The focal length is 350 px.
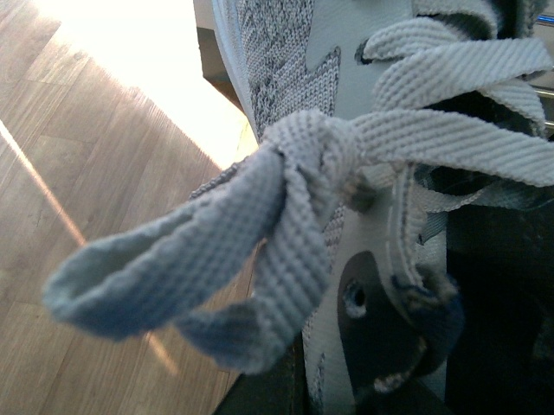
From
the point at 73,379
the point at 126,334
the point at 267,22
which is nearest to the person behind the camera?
the point at 126,334

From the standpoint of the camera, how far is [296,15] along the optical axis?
9.7cm

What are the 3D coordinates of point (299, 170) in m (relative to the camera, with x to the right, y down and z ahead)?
(0.005, -0.008, 0.067)

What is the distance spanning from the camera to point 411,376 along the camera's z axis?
0.060 metres

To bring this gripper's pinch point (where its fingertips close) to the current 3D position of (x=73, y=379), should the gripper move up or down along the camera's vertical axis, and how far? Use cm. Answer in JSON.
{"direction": "down", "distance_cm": 23.3}

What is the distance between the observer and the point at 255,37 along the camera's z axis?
10.9 cm

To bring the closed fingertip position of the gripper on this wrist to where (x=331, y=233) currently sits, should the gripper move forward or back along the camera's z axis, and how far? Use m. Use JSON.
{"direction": "back", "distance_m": 0.022}

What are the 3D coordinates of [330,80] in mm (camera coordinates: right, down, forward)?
(14, -33, 87)

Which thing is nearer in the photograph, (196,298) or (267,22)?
(196,298)

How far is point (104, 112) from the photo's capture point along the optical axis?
0.677 m

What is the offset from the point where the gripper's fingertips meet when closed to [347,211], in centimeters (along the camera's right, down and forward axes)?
(0.7, -2.2, -2.5)

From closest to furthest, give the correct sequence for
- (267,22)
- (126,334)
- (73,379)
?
(126,334) → (267,22) → (73,379)

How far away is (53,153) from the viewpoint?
0.647 meters

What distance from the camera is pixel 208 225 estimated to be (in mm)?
63

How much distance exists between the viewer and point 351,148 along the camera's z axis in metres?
0.067

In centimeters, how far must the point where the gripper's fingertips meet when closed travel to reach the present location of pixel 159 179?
57.4

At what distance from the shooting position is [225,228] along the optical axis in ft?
0.211

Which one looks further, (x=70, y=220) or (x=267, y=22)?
(x=70, y=220)

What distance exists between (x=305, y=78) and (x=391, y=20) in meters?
0.027

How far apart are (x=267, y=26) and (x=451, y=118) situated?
6.6 cm

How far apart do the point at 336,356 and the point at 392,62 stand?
0.209ft

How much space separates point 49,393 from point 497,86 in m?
0.652

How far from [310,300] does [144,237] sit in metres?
0.033

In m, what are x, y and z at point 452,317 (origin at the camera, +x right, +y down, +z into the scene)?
(0.032, 0.019, 0.063)

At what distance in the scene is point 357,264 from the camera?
7.4cm

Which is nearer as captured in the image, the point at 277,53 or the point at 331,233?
the point at 331,233

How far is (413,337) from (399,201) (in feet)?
0.084
